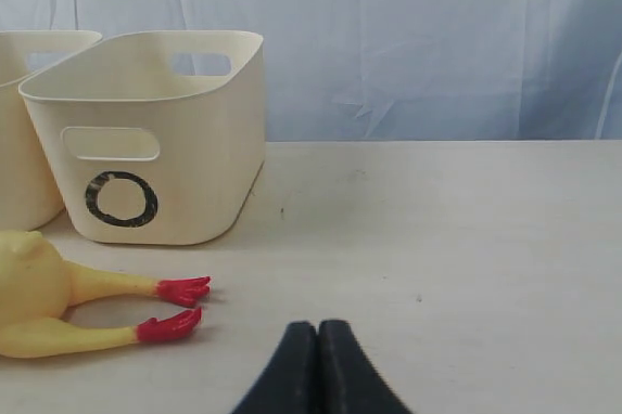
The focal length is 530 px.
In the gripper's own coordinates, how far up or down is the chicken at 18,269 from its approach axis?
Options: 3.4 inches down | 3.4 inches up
3.4 inches down
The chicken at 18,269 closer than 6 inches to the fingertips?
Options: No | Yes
No
